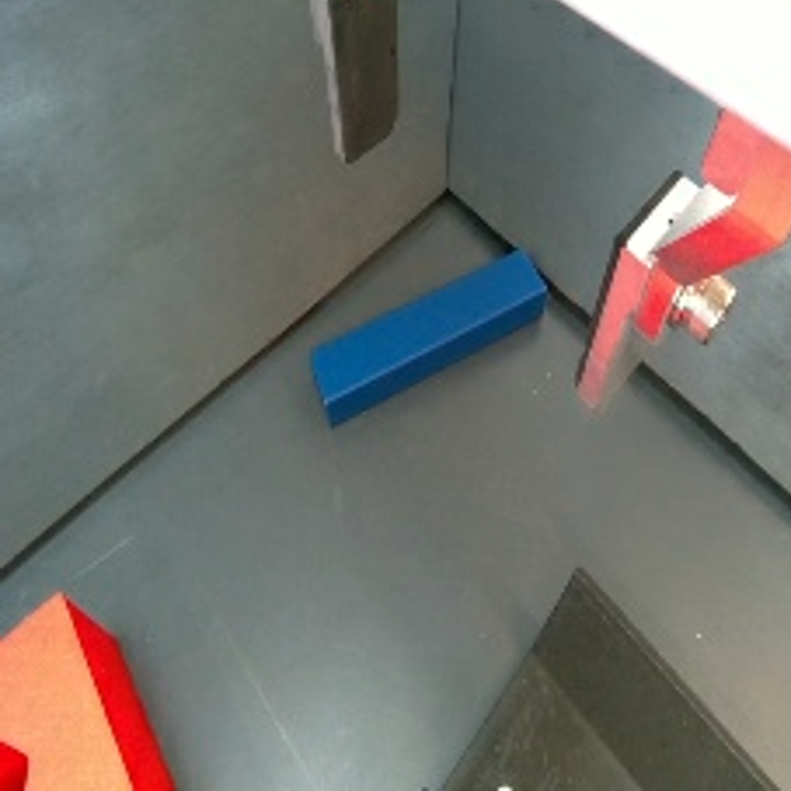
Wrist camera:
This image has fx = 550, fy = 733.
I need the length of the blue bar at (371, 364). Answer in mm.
Approximately 146 millimetres
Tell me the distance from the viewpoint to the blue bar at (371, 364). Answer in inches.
Approximately 12.6 inches
